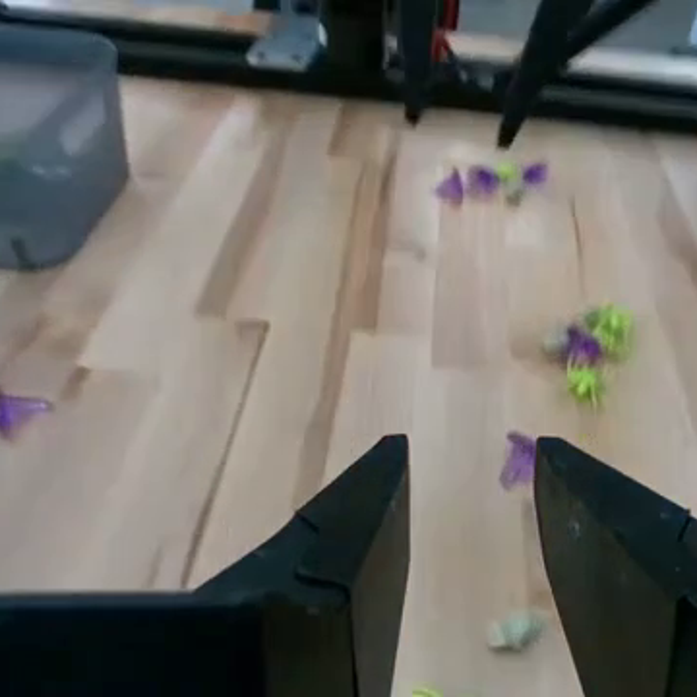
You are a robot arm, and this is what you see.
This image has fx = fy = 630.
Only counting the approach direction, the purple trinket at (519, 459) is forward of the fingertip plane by 16 cm.
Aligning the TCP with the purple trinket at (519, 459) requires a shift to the right.
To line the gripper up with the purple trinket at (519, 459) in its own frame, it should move 4 cm right and 9 cm down.
